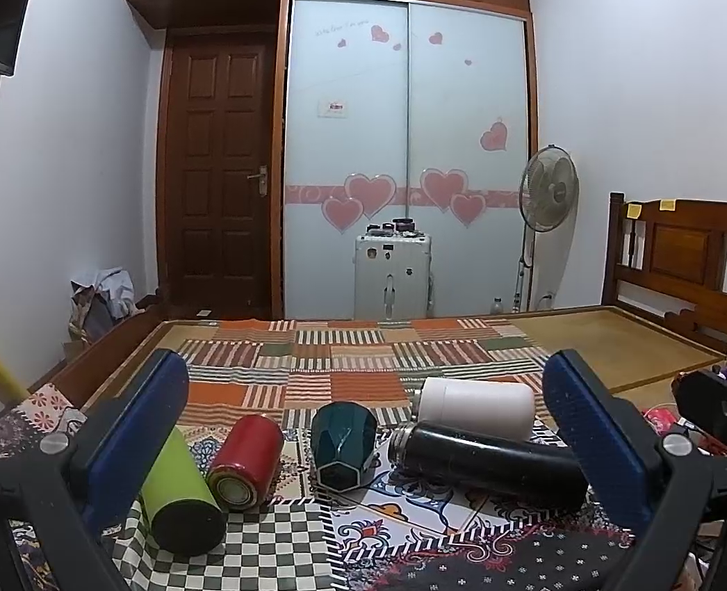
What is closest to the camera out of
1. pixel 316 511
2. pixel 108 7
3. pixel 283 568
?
pixel 283 568

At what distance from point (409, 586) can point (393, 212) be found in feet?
7.183

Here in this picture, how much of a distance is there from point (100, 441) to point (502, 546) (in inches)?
14.00

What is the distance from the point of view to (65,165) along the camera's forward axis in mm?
1589

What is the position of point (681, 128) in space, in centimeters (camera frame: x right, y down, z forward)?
(121.4, -57.6, 119.4)

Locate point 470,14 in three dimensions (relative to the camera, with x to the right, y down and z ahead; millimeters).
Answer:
(657, -1666, 2104)

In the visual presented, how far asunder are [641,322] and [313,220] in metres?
1.729

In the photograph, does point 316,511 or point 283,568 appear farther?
point 316,511

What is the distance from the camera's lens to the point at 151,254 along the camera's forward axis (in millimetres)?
2805

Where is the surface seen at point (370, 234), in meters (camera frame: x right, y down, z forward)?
(0.032, -0.296, 2.073)

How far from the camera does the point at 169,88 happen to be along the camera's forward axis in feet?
8.358

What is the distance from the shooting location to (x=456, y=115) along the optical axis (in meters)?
2.258

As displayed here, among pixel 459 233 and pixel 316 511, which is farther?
pixel 459 233

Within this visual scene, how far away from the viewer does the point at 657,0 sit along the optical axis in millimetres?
1104

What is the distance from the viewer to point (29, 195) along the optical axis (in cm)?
131.6

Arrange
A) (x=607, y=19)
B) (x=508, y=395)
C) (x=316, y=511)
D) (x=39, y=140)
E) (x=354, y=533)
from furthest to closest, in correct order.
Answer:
(x=607, y=19), (x=39, y=140), (x=508, y=395), (x=316, y=511), (x=354, y=533)

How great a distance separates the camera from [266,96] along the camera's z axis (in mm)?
2645

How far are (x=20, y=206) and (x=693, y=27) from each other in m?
2.683

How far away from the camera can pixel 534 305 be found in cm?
242.9

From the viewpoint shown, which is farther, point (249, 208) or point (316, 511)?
point (249, 208)

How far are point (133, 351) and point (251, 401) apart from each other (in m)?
0.468

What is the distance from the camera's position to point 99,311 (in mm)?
1749

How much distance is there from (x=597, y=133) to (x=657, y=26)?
2.149 feet
